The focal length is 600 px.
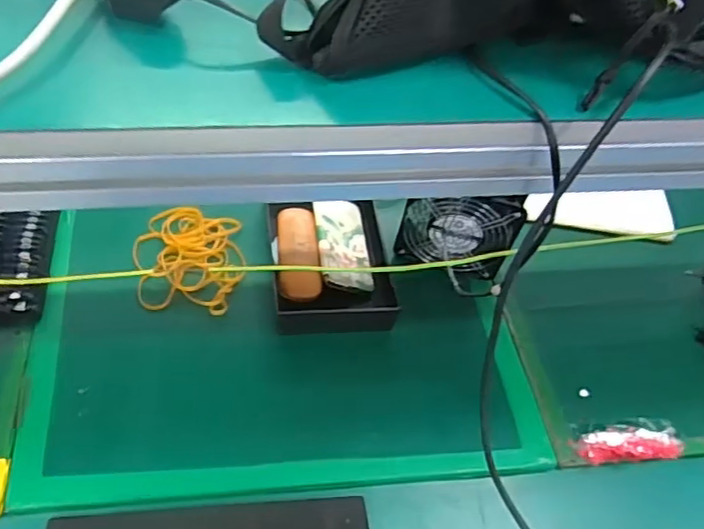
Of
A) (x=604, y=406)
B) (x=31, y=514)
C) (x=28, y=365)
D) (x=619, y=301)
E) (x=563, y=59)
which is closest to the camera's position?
(x=563, y=59)

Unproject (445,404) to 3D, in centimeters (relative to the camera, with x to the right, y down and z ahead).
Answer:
(12.0, 18.4, 78.9)

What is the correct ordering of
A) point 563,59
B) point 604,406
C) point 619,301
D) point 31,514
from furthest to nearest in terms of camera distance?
1. point 619,301
2. point 604,406
3. point 31,514
4. point 563,59

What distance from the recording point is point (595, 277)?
3.107 feet

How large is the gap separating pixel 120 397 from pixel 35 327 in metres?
0.15

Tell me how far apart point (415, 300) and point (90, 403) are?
1.428 ft

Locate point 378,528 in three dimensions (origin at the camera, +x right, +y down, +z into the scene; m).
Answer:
(0.032, 0.324, 0.725)

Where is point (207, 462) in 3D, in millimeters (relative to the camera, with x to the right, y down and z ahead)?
(-174, 238, 691)

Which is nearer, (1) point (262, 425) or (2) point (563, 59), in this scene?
(2) point (563, 59)

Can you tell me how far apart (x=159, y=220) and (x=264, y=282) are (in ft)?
0.62

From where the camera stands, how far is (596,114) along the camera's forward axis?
1.159 ft

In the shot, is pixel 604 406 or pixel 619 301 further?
pixel 619 301

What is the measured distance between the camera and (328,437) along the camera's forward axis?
737mm

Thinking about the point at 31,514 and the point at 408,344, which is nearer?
the point at 31,514

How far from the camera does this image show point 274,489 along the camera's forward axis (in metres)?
0.67

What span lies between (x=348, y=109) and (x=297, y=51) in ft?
0.16

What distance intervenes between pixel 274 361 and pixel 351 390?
106 mm

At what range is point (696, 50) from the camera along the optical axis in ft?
1.17

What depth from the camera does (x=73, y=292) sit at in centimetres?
76.0

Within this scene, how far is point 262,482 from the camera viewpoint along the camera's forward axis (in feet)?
2.21

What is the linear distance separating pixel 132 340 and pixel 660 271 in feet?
2.56

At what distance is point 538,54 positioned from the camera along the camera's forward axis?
0.40 m

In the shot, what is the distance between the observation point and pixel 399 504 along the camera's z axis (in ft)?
2.37
